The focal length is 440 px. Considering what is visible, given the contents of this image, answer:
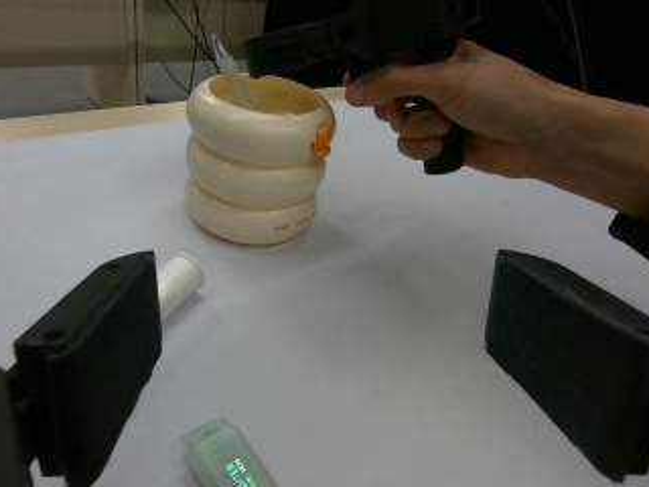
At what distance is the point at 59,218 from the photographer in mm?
298

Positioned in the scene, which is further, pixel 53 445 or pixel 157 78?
pixel 157 78

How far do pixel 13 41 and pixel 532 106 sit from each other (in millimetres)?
1656

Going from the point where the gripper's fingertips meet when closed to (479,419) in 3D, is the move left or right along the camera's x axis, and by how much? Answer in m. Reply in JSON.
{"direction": "right", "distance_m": 0.083}

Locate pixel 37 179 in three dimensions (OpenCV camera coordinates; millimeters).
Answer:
(-226, -50, 328)

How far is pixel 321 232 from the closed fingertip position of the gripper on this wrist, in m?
0.24

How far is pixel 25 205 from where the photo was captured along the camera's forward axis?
0.30 metres

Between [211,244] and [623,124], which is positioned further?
[211,244]

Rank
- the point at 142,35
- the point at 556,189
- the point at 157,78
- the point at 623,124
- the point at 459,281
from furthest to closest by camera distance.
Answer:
the point at 157,78 → the point at 142,35 → the point at 556,189 → the point at 459,281 → the point at 623,124

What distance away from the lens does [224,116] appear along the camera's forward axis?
265mm

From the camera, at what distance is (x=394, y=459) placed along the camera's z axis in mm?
215

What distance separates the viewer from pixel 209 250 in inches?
12.09

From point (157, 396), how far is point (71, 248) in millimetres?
130

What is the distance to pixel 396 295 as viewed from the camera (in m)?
0.31

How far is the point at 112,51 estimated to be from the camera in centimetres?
151.0

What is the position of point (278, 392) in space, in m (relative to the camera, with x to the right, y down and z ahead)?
(-0.024, 0.078, 0.229)

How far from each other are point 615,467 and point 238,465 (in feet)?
0.48

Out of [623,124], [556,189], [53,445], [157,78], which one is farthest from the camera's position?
[157,78]

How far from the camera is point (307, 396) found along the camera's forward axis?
231 mm

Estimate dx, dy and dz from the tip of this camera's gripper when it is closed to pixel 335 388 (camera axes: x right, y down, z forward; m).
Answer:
(0.005, 0.071, 0.126)

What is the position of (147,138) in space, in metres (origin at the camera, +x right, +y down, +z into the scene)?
(-0.176, -0.103, 0.422)

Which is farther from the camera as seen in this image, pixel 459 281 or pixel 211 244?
pixel 459 281

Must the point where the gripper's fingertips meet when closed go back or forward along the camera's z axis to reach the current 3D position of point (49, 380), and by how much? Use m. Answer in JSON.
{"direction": "back", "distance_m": 0.055}

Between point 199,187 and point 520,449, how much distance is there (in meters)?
0.25

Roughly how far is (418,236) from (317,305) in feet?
0.44

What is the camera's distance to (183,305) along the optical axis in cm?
26.2

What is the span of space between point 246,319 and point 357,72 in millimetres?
161
